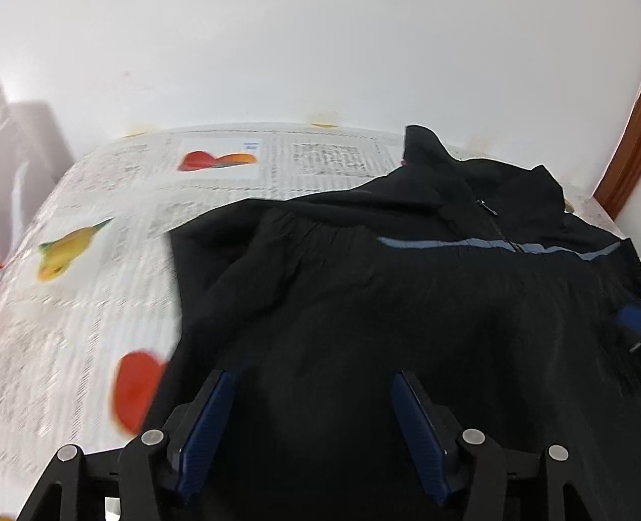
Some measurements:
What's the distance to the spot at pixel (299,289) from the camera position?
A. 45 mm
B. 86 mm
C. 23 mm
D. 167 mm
D.

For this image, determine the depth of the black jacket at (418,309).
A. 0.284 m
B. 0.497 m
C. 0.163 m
C.

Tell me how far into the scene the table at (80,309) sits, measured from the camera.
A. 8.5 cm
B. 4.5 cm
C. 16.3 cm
C.

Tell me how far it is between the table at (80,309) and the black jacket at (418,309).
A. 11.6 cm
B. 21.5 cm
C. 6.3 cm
B.

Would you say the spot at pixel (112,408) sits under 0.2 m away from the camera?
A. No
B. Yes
B.

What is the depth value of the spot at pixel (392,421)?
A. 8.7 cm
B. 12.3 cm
B.

